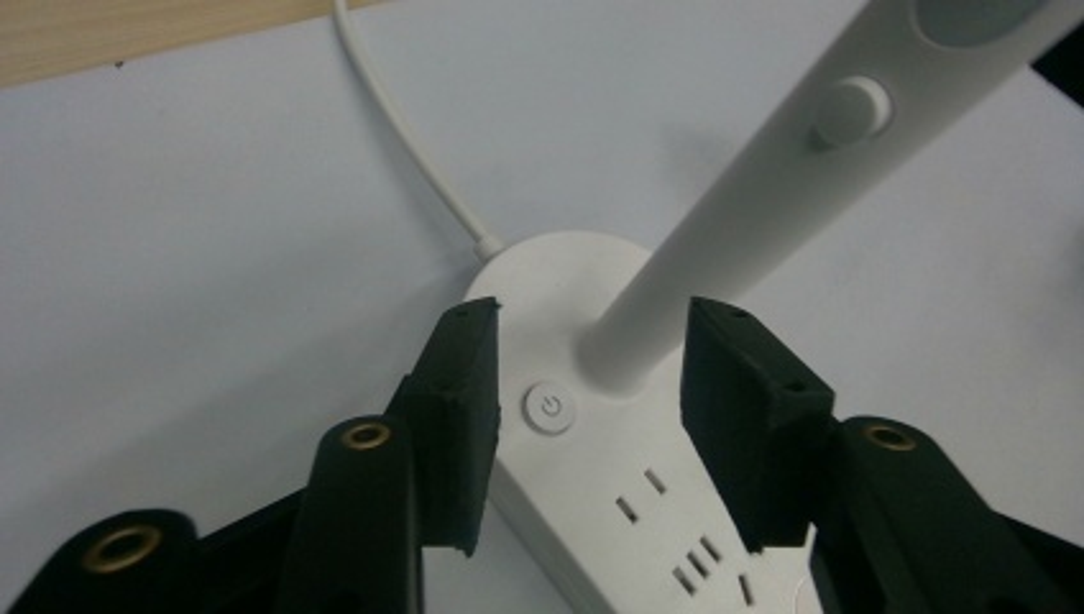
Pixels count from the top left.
1. What distance is the stem from the camera at?
Somewhere near 0.108 m.
2. How wide does the hand have to open to take the power button?
Approximately 0.015 m.
3. Length of the straight line joining the stem located at (727, 216) and the power button located at (550, 413)?
About 0.080 m, straight-line.
4. Please report the distance between the lens and the power button.
0.162 m, roughly.
